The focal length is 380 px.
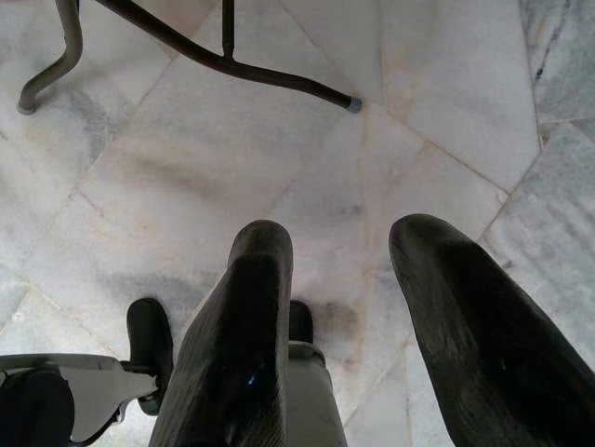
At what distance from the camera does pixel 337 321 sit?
2.091ft

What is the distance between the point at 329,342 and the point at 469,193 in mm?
347

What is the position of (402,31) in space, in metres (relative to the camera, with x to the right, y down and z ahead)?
(0.185, -0.336, 0.666)

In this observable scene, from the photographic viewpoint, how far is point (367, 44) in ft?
2.188

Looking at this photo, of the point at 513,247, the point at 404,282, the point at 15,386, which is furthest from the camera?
the point at 513,247

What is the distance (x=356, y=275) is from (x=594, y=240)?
39.8 centimetres

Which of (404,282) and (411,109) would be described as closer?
(404,282)

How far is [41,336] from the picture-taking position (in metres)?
0.669

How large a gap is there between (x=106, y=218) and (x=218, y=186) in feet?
0.699

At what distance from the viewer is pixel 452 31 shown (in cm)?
66.1

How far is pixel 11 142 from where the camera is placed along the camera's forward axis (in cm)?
70.5

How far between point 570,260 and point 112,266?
785mm

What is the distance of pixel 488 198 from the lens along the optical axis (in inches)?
25.14

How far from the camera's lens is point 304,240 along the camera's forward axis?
25.55 inches

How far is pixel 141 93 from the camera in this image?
68.7 cm

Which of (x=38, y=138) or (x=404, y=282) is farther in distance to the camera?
(x=38, y=138)

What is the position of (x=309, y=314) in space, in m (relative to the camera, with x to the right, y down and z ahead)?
(0.019, 0.159, 0.638)

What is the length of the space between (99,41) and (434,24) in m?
0.615

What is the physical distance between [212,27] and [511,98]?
54.8 centimetres

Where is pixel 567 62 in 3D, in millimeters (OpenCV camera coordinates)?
(464, -271, 645)

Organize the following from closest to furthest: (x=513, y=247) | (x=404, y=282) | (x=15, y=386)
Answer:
(x=404, y=282)
(x=15, y=386)
(x=513, y=247)

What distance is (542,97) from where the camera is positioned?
25.35 inches

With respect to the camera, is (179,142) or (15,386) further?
(179,142)
